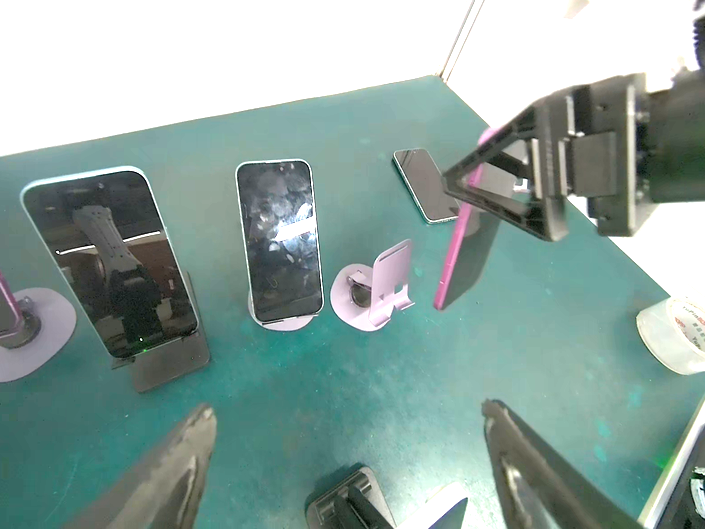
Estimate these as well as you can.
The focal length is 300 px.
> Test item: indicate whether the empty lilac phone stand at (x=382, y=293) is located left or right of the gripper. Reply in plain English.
Right, judging by the image.
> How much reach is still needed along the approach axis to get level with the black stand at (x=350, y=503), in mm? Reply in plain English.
Around 75mm forward.
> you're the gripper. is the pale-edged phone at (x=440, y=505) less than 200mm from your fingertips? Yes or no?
yes
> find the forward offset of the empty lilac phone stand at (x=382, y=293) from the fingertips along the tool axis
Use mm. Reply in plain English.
Approx. 213mm.
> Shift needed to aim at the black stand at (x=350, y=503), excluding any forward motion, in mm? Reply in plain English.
That's 3mm to the right and 203mm down.
